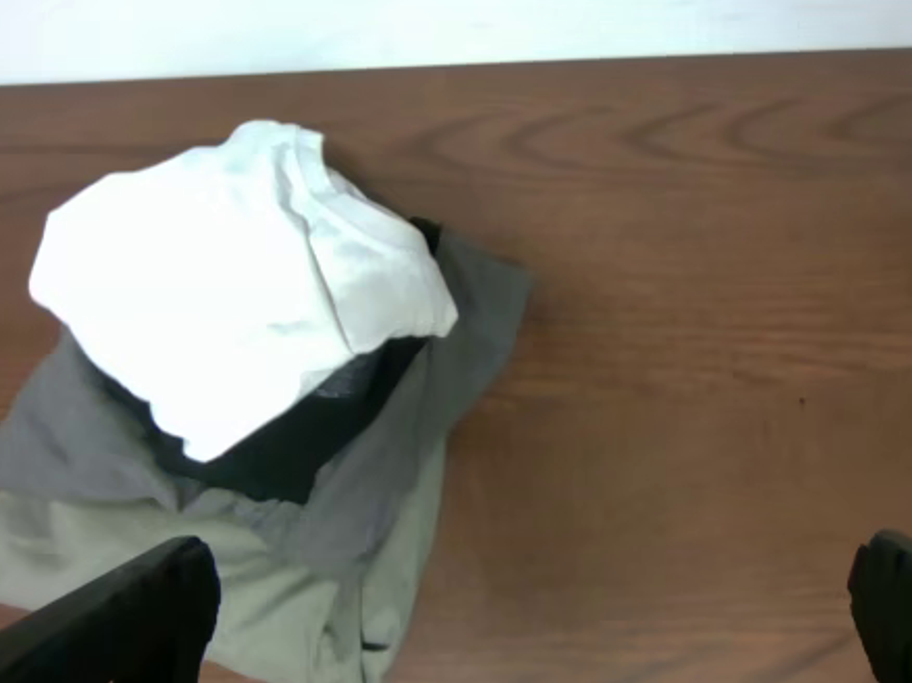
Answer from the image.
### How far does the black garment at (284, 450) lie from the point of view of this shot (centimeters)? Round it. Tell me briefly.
Its depth is about 39 cm.

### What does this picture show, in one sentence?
It shows a stack of crumpled fabric items in white, black, grey and pale olive on a brown wood-grain surface, with dark gripper tips at the edges.

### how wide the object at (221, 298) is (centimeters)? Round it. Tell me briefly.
Approximately 18 cm.

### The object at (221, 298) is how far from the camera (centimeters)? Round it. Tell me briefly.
The camera is 37 cm from the object at (221, 298).

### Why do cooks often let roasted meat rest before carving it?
Resting helps the meat hold on to more of its juices when it is cut.

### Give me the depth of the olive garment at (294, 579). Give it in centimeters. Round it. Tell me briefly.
40 cm from the camera.

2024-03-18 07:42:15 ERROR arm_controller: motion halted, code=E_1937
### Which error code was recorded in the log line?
E_1937

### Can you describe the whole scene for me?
A loose pile of clothes or cloth lies on a brown wooden surface, with a white piece on top and black, grey and pale olive pieces beneath it. The right side of the surface is mostly bare, and a pale strip runs along the top of the view. Dark gripper fingers show at the lower left and lower right edges.

